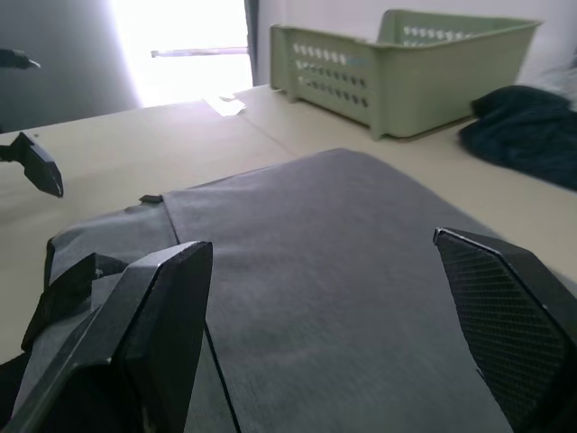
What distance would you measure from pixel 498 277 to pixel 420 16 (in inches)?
26.58

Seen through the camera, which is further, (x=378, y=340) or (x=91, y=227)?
(x=91, y=227)

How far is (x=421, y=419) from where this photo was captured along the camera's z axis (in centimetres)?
14.7

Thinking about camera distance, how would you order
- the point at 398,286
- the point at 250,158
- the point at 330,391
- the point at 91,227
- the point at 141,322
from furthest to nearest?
the point at 250,158, the point at 91,227, the point at 398,286, the point at 330,391, the point at 141,322

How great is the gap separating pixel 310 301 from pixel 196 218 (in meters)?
0.132

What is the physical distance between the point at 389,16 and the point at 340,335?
0.675m

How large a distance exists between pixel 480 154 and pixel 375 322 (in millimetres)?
270

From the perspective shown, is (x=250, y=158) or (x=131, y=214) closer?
(x=131, y=214)

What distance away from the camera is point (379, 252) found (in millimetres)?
245

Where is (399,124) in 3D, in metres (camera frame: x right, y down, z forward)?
(0.138, -0.110, 0.440)

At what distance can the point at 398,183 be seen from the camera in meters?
0.323

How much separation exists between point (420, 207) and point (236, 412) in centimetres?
20.8

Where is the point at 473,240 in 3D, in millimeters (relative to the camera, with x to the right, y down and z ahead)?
(44, 6, 84)

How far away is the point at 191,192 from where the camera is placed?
1.087 ft

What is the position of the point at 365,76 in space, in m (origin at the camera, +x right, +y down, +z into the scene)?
(0.098, -0.175, 0.451)

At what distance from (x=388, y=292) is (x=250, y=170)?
0.206 m

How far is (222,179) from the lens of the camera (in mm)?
349

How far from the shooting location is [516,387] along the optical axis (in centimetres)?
6.8

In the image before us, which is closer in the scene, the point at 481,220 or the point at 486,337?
the point at 486,337

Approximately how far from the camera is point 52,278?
245mm

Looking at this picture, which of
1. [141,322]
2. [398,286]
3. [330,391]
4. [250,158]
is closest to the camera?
[141,322]

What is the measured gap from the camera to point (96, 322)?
0.198 feet

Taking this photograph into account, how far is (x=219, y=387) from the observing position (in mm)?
169
